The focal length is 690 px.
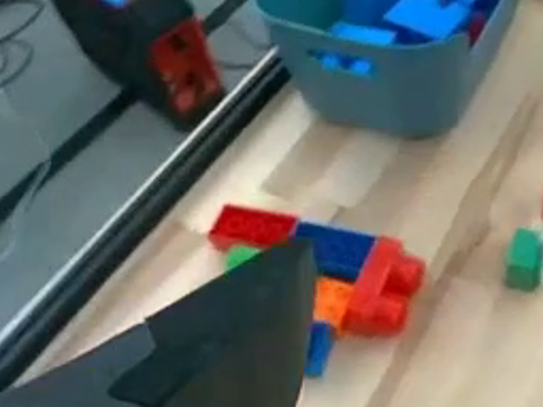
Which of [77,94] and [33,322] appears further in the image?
[77,94]

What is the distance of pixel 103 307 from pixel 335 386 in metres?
0.190

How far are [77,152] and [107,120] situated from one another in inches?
4.81

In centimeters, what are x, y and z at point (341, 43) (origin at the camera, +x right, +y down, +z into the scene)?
(5.3, -12.0, 51.3)

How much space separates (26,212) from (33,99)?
435mm

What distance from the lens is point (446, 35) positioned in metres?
0.561

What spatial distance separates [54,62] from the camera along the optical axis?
2240mm

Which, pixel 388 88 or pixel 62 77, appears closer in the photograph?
pixel 388 88

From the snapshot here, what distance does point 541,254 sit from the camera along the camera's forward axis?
461mm

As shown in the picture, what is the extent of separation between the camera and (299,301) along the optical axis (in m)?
0.100

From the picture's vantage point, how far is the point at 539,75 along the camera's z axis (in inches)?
23.38

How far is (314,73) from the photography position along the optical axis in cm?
57.0

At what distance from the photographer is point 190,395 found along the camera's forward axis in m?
0.070

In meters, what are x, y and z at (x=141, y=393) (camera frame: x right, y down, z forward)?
(-0.011, 0.017, 0.066)

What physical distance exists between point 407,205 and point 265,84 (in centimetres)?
19.5

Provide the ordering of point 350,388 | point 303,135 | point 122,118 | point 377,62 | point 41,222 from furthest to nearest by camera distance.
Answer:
point 122,118
point 41,222
point 303,135
point 377,62
point 350,388

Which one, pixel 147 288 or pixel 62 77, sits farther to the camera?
pixel 62 77

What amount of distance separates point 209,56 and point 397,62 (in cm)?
134.4

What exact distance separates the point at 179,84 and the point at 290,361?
1730 mm

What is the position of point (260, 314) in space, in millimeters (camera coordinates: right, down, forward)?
(-1, 13, 85)

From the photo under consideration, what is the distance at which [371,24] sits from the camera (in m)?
0.628

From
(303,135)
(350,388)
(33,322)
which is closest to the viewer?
(350,388)

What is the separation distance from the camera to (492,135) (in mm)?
565
